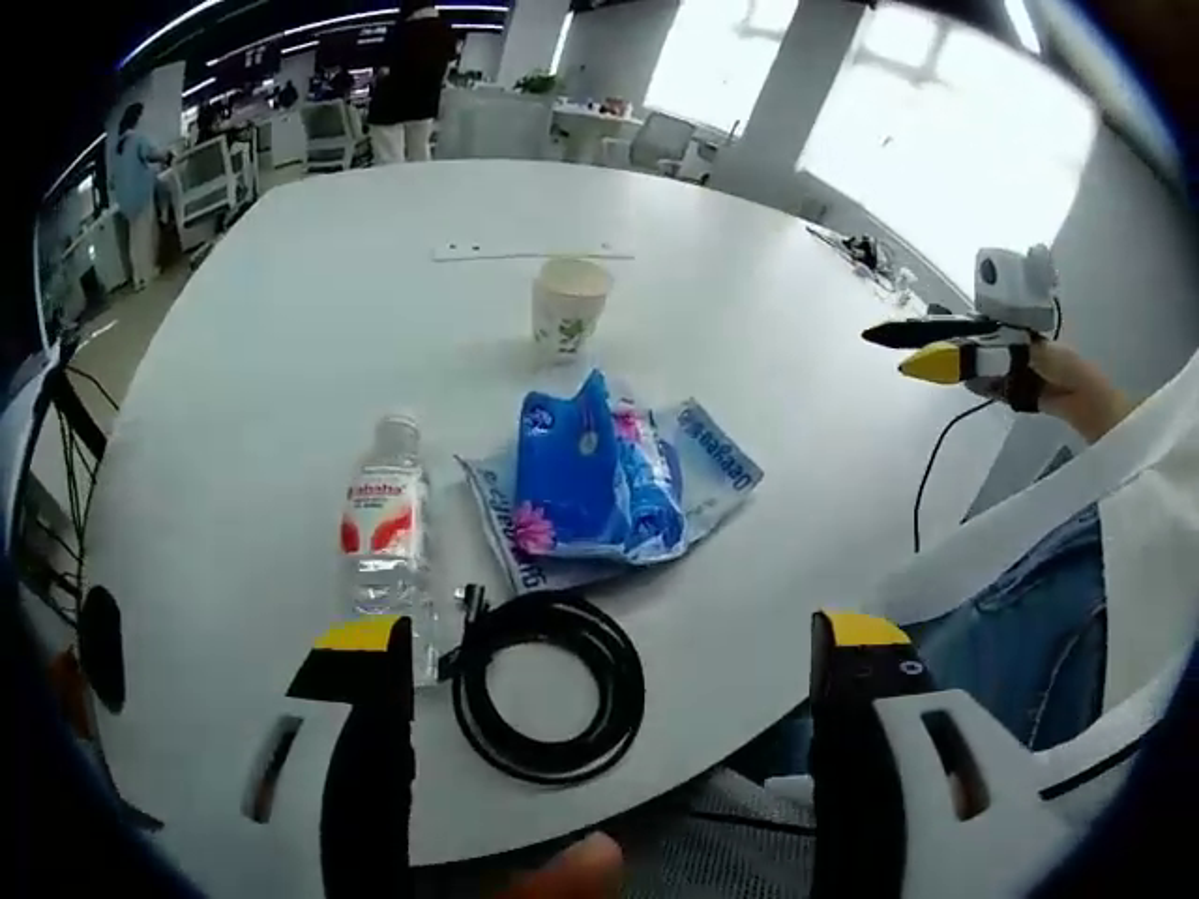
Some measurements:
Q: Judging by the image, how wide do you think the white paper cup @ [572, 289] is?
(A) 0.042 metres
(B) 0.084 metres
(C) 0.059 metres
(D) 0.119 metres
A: C
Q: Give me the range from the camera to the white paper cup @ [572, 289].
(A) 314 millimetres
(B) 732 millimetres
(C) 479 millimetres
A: A
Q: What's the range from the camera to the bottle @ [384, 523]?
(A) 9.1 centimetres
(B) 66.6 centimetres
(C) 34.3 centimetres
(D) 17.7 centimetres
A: D
